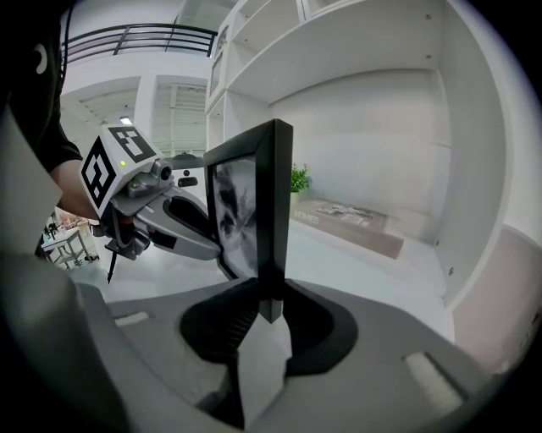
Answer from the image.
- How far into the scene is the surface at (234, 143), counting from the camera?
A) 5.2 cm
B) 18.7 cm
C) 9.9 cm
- C
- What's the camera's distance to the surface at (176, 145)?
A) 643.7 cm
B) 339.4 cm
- B
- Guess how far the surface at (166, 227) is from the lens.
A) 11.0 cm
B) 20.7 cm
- A
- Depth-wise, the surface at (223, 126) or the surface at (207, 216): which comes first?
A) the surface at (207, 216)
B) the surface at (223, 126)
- A
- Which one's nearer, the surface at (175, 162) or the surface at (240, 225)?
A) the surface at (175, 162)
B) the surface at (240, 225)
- B
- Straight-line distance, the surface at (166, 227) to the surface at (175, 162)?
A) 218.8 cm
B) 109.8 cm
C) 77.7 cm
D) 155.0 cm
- B
